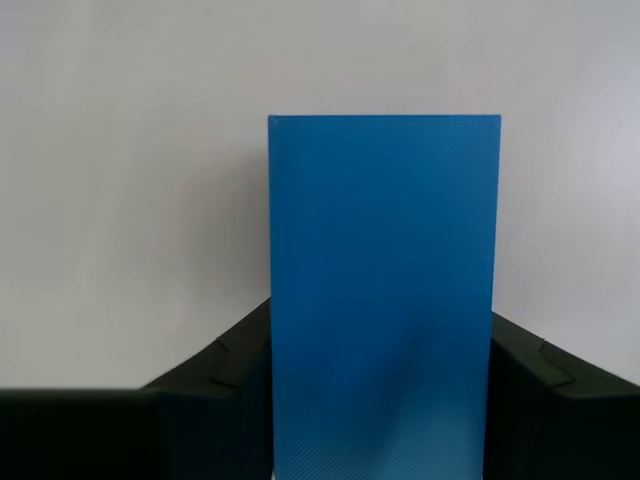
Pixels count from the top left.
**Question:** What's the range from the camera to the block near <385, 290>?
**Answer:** approx. 7.2 cm

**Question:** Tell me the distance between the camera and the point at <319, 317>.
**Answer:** approx. 7.3 cm

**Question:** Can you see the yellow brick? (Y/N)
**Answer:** N

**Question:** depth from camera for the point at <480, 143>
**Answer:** approx. 6.8 cm

